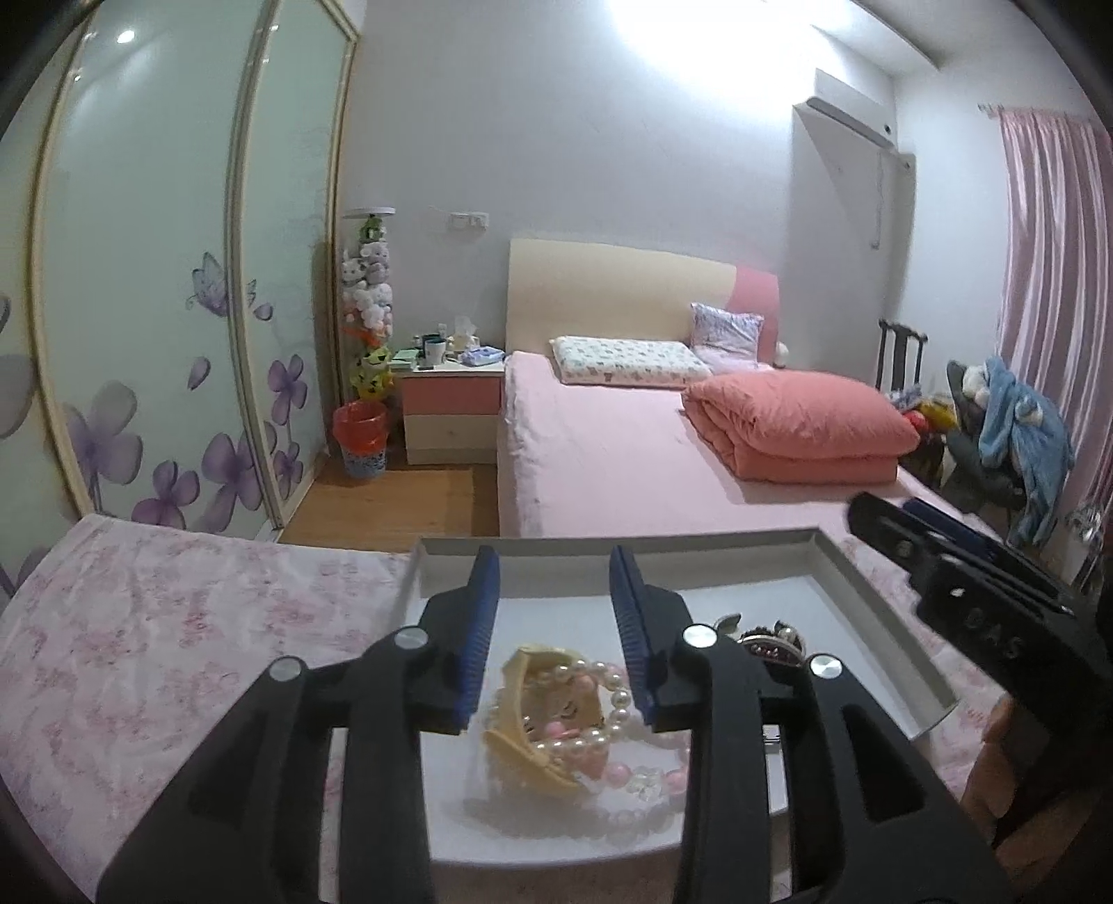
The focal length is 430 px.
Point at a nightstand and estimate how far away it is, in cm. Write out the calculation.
Position in the image: (450, 403)
Edge pixels: (448, 361), (450, 463)
Size in the image = √((450 − 448)² + (463 − 361)²) = 102 px
Real size ≈ 45.6 cm
Depth = focal length × real size ÷ size in the image = 430 × 45.6 ÷ 102 = 192.2 cm
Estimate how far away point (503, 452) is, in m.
1.472
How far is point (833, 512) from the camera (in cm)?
96.6
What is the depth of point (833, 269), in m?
2.039
